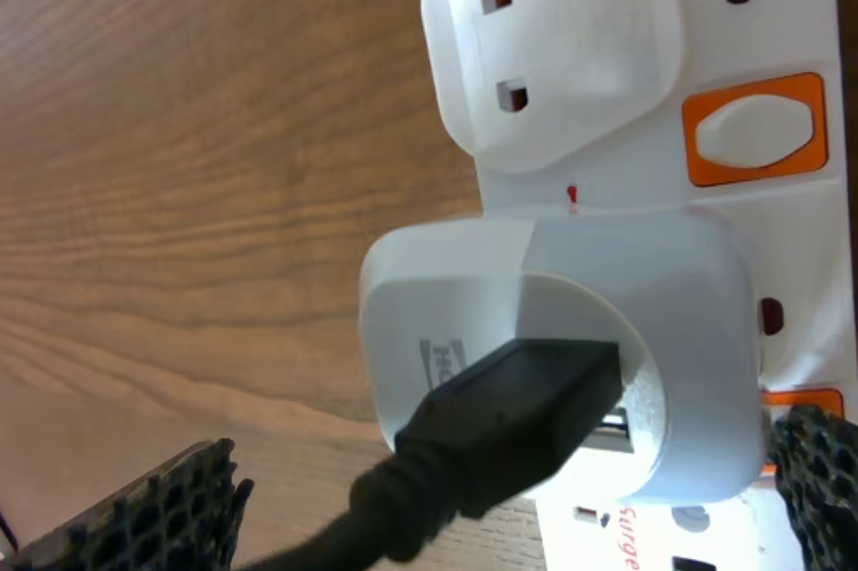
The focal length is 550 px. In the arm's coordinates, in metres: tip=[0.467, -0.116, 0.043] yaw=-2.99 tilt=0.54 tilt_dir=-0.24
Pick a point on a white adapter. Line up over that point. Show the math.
White adapter: pixel (640, 98)
Spot straight below the gripper: (584, 366)
Offset right in the image ≈ 0.018 m
Offset up in the image ≈ 0.063 m
Image right, in the arm's axes = (cos(yaw), sin(yaw)) = (cos(-2.99), sin(-2.99)) = (-0.989, -0.151)
Image up, in the arm's axes = (-sin(yaw), cos(yaw)) = (0.151, -0.989)
Move = offset right × image right + offset up × image up = 0.018 × (-0.989, -0.151) + 0.063 × (0.151, -0.989) = (-0.008, -0.065) m
Target = tip + move = (0.467, -0.116) + (-0.008, -0.065) = (0.459, -0.181) m
Length of the move = √((-0.008)² + (-0.065)²) = 0.065 m
Lined up already (within 0.02 m)? 0.065 ≥ 0.02, so no
